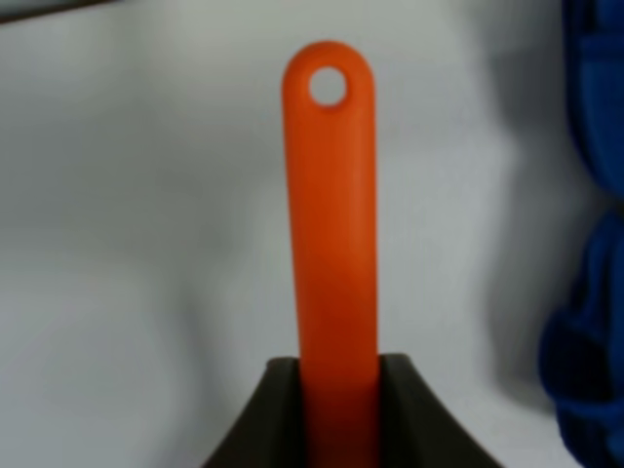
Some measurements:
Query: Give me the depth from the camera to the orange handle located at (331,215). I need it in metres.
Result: 0.089
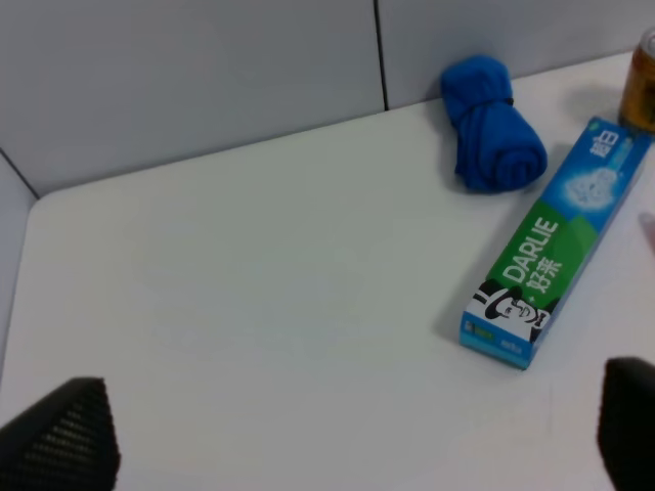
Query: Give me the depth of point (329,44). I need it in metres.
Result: 0.616
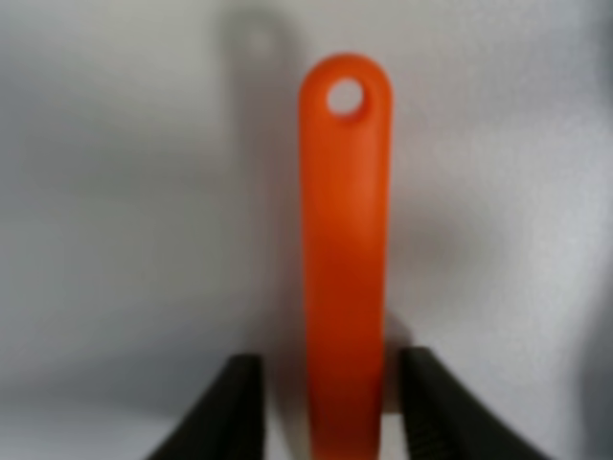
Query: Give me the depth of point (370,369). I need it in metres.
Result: 0.104
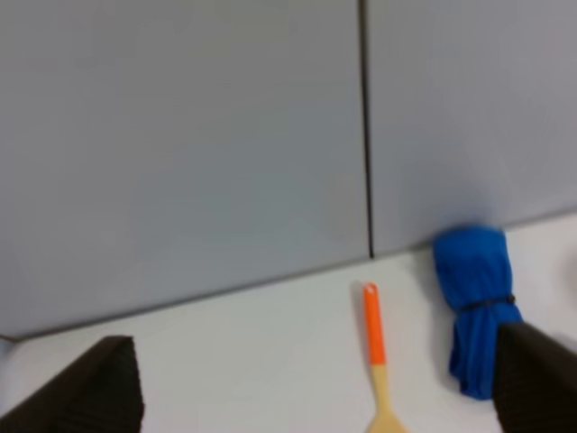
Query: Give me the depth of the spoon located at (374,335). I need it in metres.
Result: 0.510
